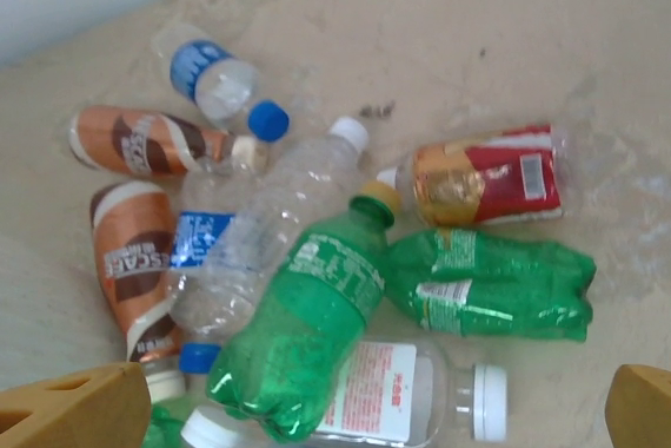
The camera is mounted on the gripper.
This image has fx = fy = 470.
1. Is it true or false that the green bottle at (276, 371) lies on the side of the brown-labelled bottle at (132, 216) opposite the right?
false
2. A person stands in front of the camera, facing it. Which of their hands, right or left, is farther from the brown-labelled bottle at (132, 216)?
left
